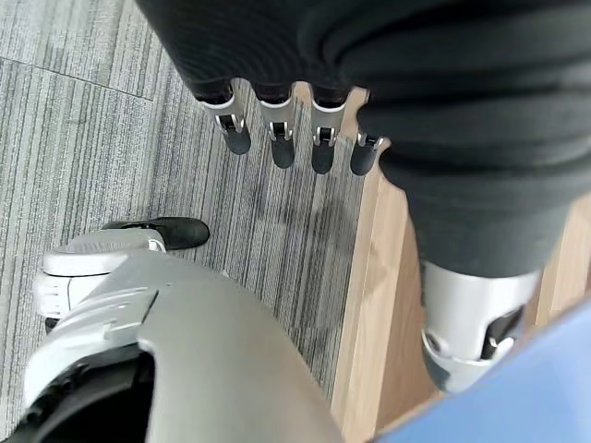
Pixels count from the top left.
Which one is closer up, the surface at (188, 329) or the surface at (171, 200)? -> surface at (188, 329)
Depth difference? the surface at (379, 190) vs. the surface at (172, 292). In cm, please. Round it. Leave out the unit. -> 60
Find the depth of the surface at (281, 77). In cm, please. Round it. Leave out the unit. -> 8
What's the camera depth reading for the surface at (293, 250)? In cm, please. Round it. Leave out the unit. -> 69
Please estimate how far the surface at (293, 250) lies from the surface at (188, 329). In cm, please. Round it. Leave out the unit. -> 58
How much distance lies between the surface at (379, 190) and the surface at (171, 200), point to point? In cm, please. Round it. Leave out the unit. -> 48
